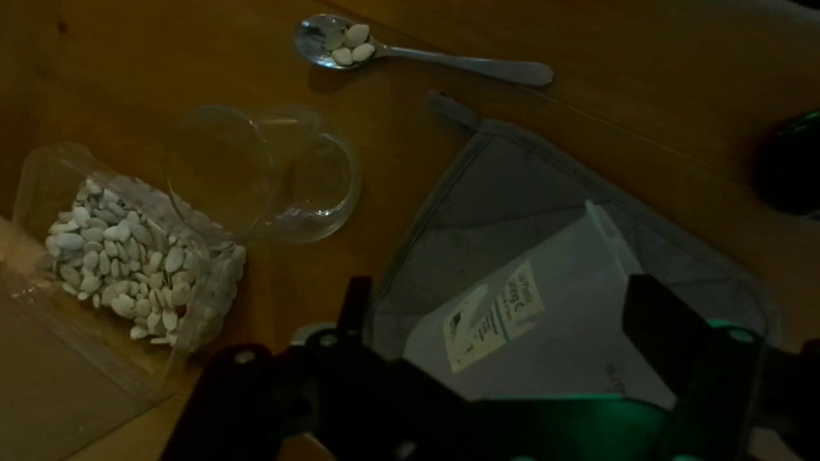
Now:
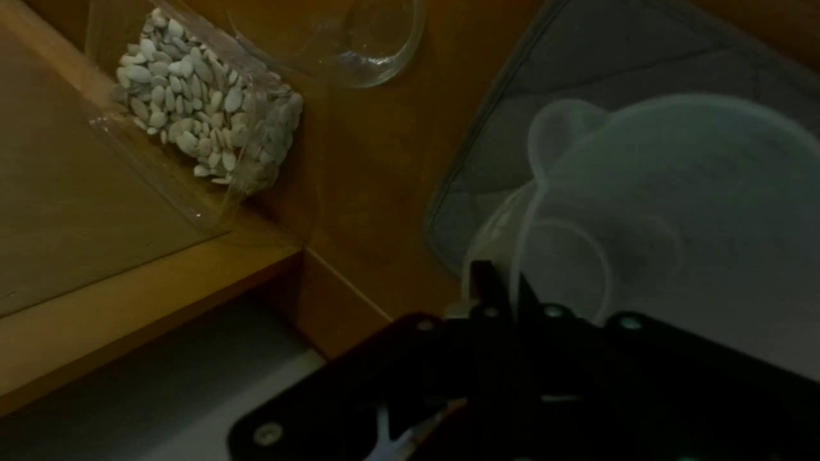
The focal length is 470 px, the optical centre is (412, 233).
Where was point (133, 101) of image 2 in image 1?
[63, 268]
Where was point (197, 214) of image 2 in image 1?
[135, 382]
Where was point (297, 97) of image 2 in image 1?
[240, 250]
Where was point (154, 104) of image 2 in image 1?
[86, 269]
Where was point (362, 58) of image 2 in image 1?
[306, 212]
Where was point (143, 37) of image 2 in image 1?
[76, 205]
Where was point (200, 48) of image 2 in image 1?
[137, 213]
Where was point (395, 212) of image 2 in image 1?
hidden
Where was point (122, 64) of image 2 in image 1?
[52, 232]
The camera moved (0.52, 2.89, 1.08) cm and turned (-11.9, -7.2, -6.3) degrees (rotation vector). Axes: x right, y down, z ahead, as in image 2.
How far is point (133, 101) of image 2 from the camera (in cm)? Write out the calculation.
In image 1: (63, 268)
Lens distortion: small
With the camera's turn undone = (63, 268) rotated by (11.9, 7.2, 6.3) degrees = (147, 138)
Shift in y = 138 - 101 = 37 px
Pixels from centre = 138 - 233 = -95 px
Depth = (focal length * move down - pixels from centre * move ahead) / shift = (470 * 2.89 - (-95) * 1.08) / 37 = (1358.3 - (-102.6)) / 37 = 1460.9 / 37 = 39.5 cm
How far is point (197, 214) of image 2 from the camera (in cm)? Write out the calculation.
In image 1: (135, 382)
Lens distortion: small
With the camera's turn undone = (135, 382) rotated by (11.9, 7.2, 6.3) degrees = (209, 249)
Shift in y = 249 - 214 = 35 px
Pixels from centre = 249 - 233 = 16 px
Depth = (focal length * move down - pixels from centre * move ahead) / shift = (470 * 2.89 - 16 * 1.08) / 35 = (1358.3 - 17.28) / 35 = 1341.02 / 35 = 38.3 cm
